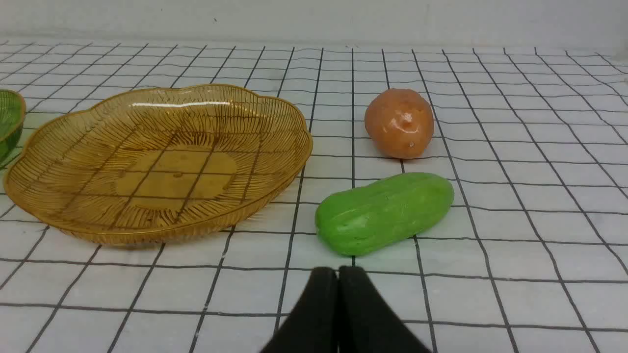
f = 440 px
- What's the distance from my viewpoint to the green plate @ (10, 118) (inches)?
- About 17.2 in.
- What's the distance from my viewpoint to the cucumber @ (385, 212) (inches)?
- About 12.7 in.
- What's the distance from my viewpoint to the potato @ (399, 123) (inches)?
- About 16.1 in.
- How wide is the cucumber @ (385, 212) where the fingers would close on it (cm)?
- Looks like 5.1 cm.
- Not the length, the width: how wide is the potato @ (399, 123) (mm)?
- That'd be about 67 mm.
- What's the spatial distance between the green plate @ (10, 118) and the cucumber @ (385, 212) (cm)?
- Approximately 38.0 cm.
